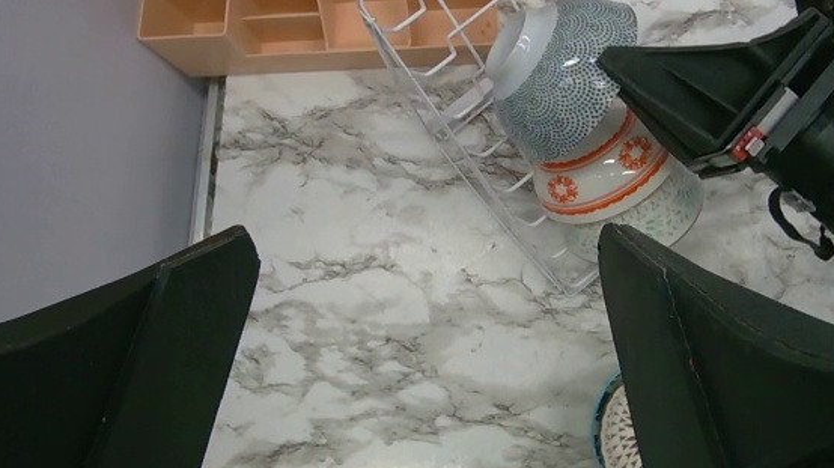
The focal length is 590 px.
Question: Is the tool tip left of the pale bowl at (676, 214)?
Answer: Yes

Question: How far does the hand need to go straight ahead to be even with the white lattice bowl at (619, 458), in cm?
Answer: 2.7 cm

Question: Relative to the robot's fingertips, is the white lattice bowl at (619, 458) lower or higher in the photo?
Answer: Lower

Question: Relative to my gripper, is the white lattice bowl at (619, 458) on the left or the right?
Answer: Right

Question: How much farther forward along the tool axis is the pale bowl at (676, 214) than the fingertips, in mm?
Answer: 154 mm

